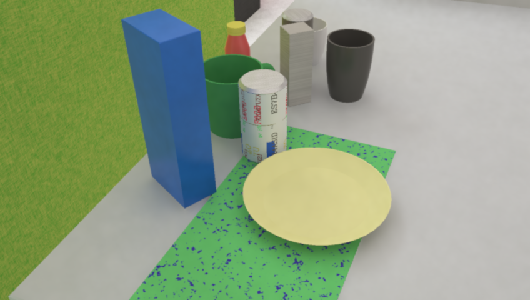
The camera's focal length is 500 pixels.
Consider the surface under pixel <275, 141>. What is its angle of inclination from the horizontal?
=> 90°.
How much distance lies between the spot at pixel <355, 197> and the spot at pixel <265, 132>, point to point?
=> 15cm.
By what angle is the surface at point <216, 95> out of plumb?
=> 1°.
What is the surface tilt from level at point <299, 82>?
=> 90°.
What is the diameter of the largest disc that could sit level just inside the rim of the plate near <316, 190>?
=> 19cm.
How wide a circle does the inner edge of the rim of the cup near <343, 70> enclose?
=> 7cm.
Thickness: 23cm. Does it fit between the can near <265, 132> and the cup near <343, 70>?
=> No.
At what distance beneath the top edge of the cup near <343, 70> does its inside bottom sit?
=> 10cm.
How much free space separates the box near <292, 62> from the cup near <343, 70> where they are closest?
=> 3cm.
